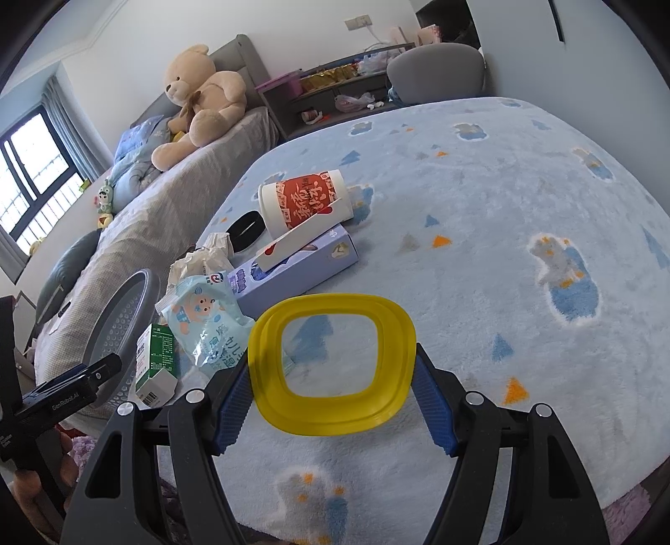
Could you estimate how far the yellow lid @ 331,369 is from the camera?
6.5 inches
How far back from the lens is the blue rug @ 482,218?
7.8 inches
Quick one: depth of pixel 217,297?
7.2 inches
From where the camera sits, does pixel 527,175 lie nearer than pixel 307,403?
no
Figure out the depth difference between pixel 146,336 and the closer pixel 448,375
5.4 inches
